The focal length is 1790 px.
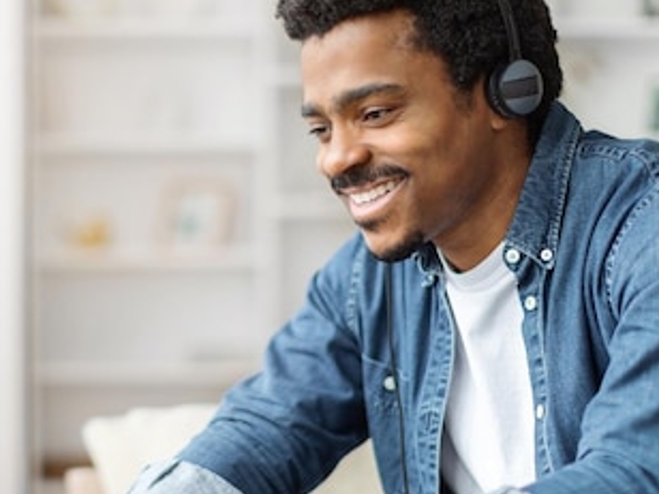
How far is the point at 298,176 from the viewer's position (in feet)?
13.1

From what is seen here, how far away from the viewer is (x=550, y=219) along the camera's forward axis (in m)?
1.54

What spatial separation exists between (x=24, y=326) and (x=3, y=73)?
429 mm

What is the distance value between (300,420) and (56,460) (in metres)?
2.17

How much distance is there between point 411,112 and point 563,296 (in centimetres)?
20

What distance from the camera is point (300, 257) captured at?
4.07 meters

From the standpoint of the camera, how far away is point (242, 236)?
4071 millimetres

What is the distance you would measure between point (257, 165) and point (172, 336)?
436 mm

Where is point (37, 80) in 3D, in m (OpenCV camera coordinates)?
(-0.65, -0.37, 3.98)

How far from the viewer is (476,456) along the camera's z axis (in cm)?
162

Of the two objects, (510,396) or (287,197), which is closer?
(510,396)

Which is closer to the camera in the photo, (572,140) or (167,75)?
(572,140)

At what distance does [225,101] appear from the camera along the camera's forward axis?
4.12 metres

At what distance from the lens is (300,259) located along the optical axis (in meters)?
4.07

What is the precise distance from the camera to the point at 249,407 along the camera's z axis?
5.59 feet

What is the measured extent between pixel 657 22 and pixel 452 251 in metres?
2.89

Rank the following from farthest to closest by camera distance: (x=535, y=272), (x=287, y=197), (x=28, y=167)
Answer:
(x=287, y=197) > (x=28, y=167) > (x=535, y=272)

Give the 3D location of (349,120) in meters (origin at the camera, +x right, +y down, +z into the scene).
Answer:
(0.02, -0.11, 1.55)

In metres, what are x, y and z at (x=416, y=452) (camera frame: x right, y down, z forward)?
(0.08, 0.19, 1.65)

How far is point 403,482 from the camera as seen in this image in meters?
1.69

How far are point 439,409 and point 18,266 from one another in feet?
4.97

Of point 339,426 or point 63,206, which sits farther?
point 63,206

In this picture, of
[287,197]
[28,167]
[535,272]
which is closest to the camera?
[535,272]
